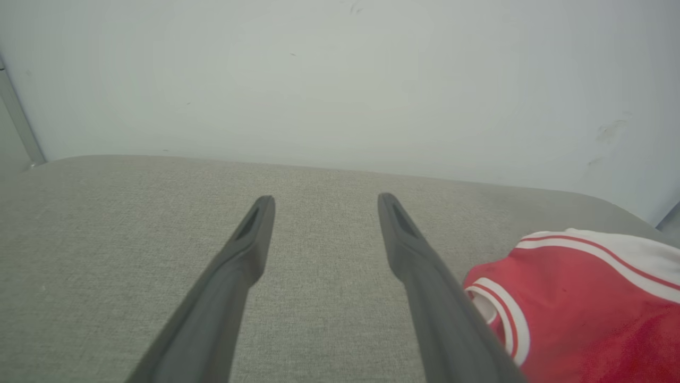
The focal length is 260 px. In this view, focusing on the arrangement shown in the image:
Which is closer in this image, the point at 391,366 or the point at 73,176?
the point at 391,366

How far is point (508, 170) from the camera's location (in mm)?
679

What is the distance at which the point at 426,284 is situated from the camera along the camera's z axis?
0.068m

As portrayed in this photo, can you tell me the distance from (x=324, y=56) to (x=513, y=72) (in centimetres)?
41.0

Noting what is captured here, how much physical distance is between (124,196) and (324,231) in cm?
24.5

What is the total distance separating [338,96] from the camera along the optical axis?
547mm

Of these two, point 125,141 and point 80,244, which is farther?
point 125,141

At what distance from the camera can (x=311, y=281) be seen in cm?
23.7

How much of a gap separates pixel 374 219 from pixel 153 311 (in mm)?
235

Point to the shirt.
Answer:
(584,297)

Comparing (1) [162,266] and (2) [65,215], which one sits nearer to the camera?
(1) [162,266]

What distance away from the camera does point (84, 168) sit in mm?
362

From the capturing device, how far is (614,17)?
51.1 cm

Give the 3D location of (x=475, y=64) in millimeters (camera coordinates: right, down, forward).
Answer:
(289, -251, 537)

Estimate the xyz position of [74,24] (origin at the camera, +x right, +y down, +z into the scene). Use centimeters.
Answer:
(-47.6, -28.9, 44.2)

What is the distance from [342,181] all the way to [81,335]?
323 millimetres

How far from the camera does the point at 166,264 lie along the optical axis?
23.2 cm

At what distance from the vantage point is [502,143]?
638 millimetres
